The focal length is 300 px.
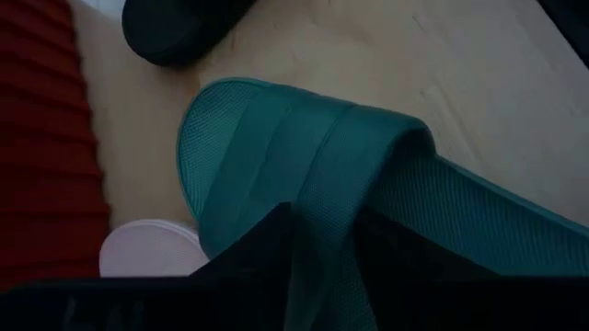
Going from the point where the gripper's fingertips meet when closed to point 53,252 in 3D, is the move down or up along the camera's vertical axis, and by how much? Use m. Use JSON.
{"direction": "down", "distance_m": 0.036}

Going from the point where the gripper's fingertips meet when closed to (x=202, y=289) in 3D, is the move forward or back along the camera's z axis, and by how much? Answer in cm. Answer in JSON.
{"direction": "back", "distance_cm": 7.5}

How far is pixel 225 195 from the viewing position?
0.392ft

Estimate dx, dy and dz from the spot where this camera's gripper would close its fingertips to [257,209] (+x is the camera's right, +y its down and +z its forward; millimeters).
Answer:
(-25, -4, 1)

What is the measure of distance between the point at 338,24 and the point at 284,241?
6.96 inches

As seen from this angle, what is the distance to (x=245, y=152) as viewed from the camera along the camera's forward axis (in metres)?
0.118

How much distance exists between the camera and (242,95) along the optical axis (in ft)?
0.454

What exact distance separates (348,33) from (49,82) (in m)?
0.252

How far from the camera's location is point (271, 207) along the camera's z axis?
107 millimetres

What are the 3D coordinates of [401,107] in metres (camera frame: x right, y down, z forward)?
(0.063, -0.037, 0.177)

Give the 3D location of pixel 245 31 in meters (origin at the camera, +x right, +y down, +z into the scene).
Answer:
(-0.040, -0.107, 0.232)

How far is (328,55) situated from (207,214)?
138mm

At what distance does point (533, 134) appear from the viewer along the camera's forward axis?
0.150 m

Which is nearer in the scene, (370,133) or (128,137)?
(370,133)

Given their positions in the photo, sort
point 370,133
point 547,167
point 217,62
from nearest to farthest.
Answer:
point 370,133
point 547,167
point 217,62

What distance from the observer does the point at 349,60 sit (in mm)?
197

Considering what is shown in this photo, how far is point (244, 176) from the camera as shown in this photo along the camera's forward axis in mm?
116

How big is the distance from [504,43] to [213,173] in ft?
0.566

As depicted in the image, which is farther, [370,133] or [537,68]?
[537,68]

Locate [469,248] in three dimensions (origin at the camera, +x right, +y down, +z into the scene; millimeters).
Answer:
(66, 31, 113)

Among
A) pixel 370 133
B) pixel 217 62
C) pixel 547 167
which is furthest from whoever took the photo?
pixel 217 62

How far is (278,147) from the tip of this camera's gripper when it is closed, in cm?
3.2

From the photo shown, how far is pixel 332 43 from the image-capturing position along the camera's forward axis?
0.204 meters

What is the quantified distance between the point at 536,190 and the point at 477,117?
0.152ft

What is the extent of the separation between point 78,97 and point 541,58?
0.353 metres

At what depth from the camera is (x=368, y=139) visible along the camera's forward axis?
0.311ft

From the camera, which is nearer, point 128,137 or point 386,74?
point 386,74
